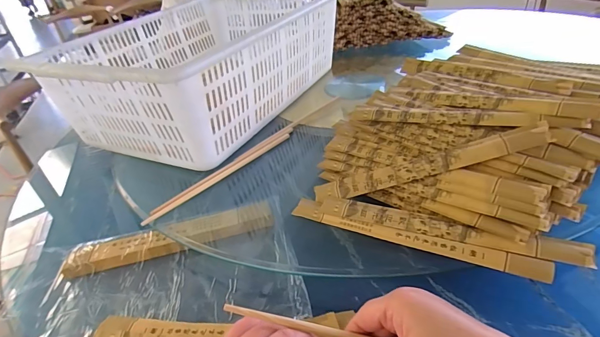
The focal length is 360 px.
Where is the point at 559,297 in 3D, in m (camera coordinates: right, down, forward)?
(0.244, 0.122, 0.341)

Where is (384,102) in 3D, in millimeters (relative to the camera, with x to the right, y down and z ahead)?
(115, -90, 494)

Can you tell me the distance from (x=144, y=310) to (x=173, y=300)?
0.031 metres

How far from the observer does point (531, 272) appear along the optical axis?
0.322m

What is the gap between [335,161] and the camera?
47.6 cm

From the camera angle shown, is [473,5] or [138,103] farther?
[473,5]

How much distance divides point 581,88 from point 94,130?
70.1cm

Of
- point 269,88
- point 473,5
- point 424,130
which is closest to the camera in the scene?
point 424,130

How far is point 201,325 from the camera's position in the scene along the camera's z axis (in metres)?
0.364

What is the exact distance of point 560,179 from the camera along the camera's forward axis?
1.137 feet

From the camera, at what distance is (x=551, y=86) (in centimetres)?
45.0

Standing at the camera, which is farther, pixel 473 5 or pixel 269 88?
pixel 473 5

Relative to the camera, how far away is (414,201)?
1.329ft

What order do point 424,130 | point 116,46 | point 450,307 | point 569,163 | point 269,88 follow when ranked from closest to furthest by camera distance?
point 450,307
point 569,163
point 424,130
point 269,88
point 116,46

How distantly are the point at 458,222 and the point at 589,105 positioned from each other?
175 millimetres

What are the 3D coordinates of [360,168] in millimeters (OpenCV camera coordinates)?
(76, 0, 452)

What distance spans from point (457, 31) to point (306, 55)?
3.444 feet

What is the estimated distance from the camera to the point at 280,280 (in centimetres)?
39.5

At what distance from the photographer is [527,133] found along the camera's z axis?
14.61 inches

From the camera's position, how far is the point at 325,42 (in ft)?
2.377

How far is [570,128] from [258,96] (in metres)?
0.404

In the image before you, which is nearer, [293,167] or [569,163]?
[569,163]

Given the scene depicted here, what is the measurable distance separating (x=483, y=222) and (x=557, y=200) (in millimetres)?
69
